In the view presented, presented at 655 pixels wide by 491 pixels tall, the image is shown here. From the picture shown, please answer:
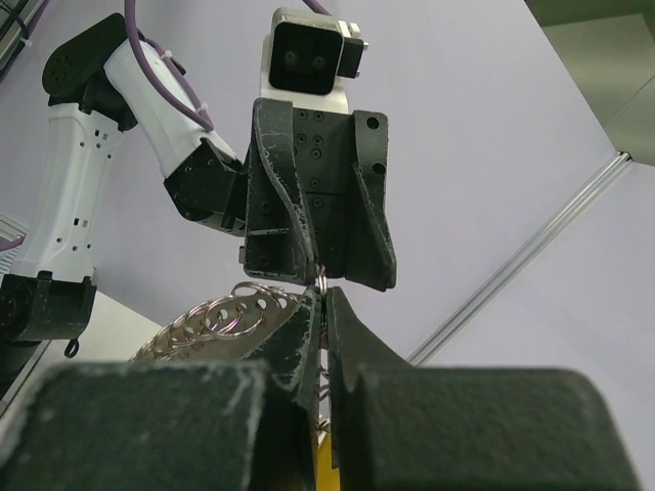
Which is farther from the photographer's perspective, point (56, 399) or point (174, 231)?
point (174, 231)

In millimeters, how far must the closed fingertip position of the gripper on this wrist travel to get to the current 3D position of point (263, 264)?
74

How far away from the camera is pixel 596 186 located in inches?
36.73

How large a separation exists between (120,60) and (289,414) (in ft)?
1.524

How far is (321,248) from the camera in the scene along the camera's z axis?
23.3 cm

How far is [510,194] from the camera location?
90.5 cm

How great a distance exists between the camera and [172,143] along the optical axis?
14.16 inches

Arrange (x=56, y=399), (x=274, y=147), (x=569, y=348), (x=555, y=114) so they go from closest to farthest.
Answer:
1. (x=56, y=399)
2. (x=274, y=147)
3. (x=569, y=348)
4. (x=555, y=114)

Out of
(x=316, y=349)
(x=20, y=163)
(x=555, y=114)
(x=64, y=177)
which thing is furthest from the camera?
(x=555, y=114)

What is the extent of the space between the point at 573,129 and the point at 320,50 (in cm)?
85.8

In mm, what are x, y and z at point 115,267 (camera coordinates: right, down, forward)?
(-407, 36, 753)

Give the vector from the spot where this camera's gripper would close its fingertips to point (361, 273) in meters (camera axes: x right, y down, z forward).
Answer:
(0.017, -0.006, 0.042)

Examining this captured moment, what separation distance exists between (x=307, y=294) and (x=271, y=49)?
16.5 centimetres

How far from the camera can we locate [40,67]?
603 millimetres

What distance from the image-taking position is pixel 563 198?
94.7 centimetres

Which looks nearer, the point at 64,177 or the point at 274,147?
the point at 274,147

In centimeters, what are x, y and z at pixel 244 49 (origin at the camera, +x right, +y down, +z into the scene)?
(-14.1, -33.0, 65.7)

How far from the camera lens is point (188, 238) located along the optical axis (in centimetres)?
76.5

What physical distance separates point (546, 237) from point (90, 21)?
1005 mm

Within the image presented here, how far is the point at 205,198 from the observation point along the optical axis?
325 millimetres

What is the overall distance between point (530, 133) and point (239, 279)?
2.287ft

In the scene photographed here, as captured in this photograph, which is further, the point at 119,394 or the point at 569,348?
the point at 569,348

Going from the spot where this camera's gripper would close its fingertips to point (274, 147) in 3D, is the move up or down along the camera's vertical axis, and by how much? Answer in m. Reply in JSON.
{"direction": "up", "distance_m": 0.071}

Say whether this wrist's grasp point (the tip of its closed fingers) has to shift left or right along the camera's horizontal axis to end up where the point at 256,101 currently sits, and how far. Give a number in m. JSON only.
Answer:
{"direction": "left", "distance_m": 0.039}

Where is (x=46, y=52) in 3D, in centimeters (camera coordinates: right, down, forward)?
(-42.9, -29.7, 59.9)

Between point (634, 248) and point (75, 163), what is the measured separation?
97.3 cm

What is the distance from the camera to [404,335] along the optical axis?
0.989 metres
